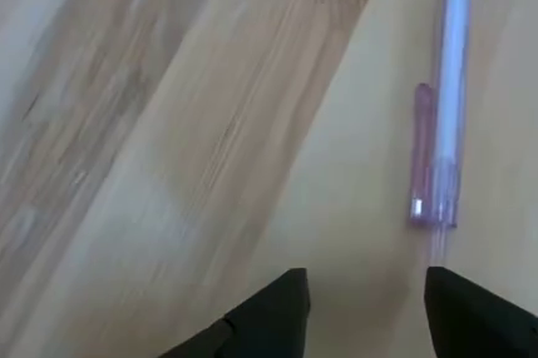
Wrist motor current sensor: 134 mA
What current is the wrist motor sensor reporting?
The wrist motor current sensor reads 134 mA.

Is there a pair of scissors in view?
no, there are no scissors

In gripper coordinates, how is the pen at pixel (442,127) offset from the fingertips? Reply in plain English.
Should be 0.023 m to the right, 0.039 m up and 0.029 m forward.

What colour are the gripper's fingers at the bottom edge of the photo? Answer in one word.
black

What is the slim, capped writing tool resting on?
a wooden surface

